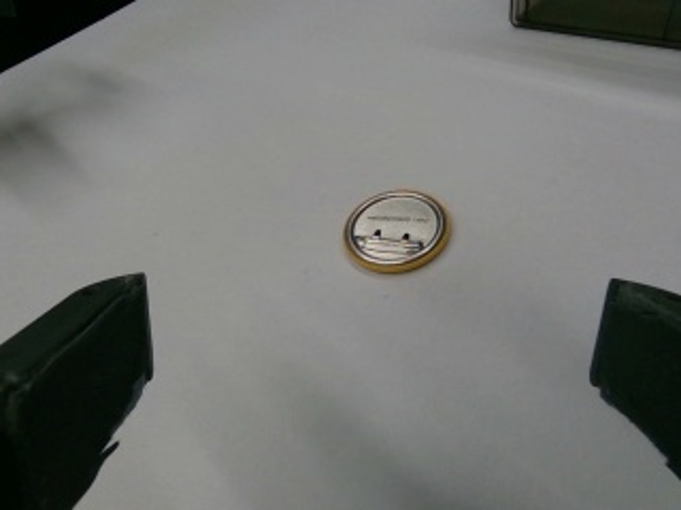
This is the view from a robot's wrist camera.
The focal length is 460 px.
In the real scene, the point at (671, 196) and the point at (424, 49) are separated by 169 millimetres, point to point.
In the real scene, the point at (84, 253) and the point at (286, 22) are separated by 248 millimetres, point to point.
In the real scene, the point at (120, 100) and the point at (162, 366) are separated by 264 millimetres, point to point.
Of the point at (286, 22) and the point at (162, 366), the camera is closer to the point at (162, 366).
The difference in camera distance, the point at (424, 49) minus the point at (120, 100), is -72 millimetres.
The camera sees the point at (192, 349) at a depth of 182 millimetres.
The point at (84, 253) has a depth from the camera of 240 millimetres.
